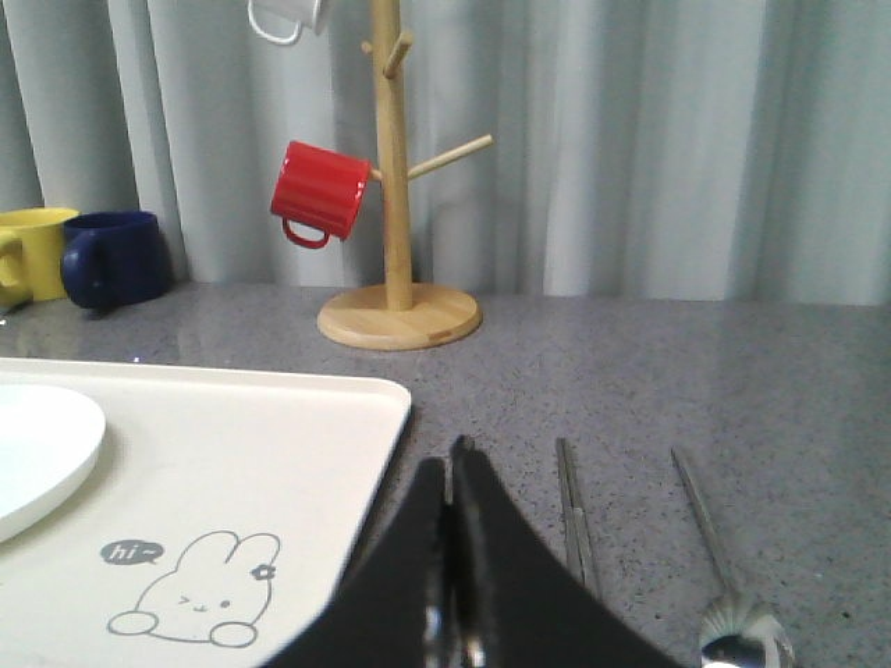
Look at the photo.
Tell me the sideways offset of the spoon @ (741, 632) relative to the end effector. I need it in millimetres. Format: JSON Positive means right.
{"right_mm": 122}

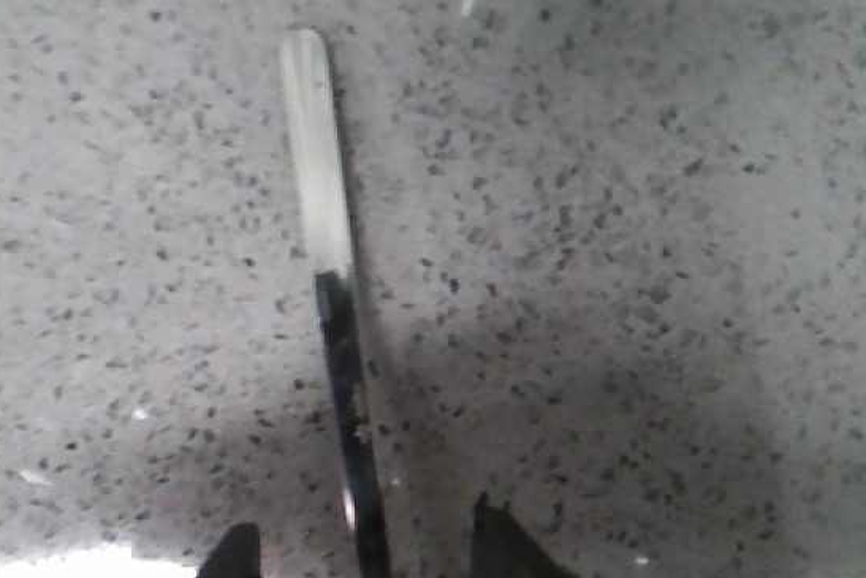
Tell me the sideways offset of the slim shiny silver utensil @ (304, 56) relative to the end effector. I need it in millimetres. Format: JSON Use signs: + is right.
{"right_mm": -13}

